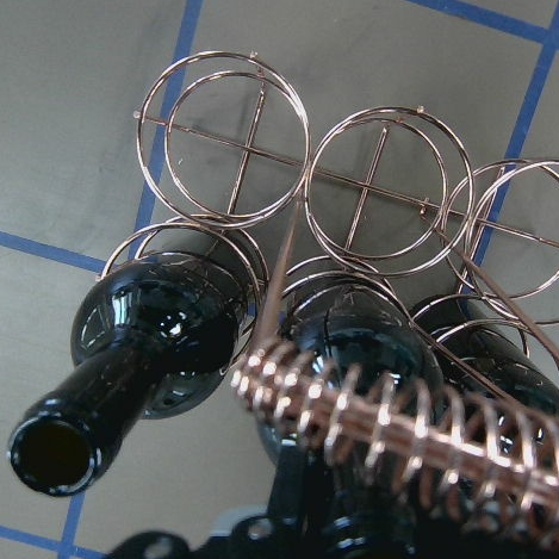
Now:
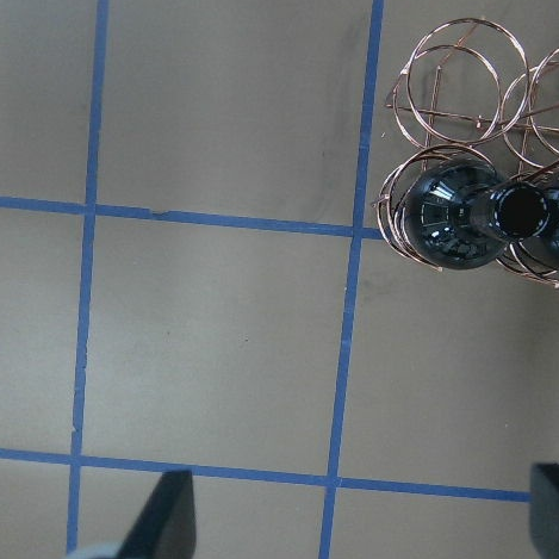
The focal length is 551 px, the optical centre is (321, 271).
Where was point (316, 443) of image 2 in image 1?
[52, 505]
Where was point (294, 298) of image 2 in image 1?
[44, 338]
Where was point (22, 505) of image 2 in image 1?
out of view
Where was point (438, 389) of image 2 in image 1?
[204, 473]
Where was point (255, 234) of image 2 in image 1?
[4, 252]
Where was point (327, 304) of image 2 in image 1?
hidden
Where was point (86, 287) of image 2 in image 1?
out of view
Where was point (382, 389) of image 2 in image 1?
[137, 461]
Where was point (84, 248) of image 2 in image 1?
out of view
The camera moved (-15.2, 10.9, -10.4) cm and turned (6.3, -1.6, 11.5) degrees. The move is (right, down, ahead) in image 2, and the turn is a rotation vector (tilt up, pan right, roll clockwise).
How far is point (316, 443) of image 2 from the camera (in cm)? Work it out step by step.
Same point in image 1: (52, 505)
Lens distortion: small
With the camera's turn undone = (52, 505) rotated by (-6.3, 1.6, -11.5) degrees = (116, 628)
Disparity in x = 116 - 316 = -200 px
Pixels from centre = 116 - 321 = -205 px
Depth = (focal length · move right - pixels from centre · move ahead) / disparity = (551 · (-15.2) - (-205) · (-10.4)) / (-200) = (-8375.2 - 2132) / (-200) = -10507.2 / (-200) = 52.5 cm
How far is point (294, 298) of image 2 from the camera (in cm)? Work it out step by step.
Same point in image 1: (44, 338)
Lens distortion: small
With the camera's turn undone = (44, 338) rotated by (-6.3, 1.6, -11.5) degrees = (81, 452)
Disparity in x = 81 - 294 = -213 px
Pixels from centre = 81 - 321 = -240 px
Depth = (focal length · move right - pixels from centre · move ahead) / disparity = (551 · (-15.2) - (-240) · (-10.4)) / (-213) = (-8375.2 - 2496) / (-213) = -10871.2 / (-213) = 51.0 cm
